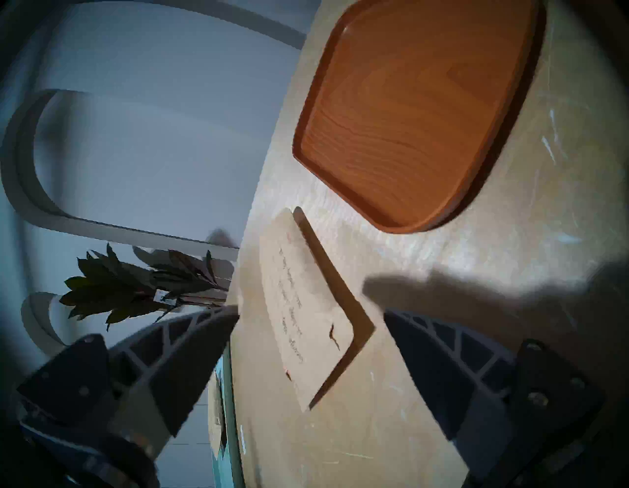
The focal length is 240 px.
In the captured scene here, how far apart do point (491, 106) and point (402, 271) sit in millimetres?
86

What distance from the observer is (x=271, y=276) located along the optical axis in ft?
0.76

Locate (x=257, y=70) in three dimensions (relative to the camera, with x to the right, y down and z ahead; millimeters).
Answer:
(-269, -872, 1116)

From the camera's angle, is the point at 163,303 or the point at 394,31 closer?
the point at 394,31

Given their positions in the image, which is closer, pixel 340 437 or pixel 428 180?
pixel 428 180

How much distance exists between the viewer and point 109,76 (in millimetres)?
901

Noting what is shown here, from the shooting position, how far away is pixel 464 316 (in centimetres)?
8.9

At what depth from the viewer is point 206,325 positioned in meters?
0.09

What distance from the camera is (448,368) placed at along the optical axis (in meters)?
0.07

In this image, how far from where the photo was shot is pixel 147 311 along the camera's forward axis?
128.1 cm

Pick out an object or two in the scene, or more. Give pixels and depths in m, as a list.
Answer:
- orange-brown tray (408, 112): 0.132 m
- envelope (306, 306): 0.167 m

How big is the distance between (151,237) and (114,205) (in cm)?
30.5

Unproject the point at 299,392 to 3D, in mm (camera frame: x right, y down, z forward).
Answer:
(-9, 115, 175)

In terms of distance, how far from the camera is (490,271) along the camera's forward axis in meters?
0.08

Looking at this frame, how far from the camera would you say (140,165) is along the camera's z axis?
1.31m

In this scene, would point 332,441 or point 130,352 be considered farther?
point 332,441

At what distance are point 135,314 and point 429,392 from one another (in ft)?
5.17

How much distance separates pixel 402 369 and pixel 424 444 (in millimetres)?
35
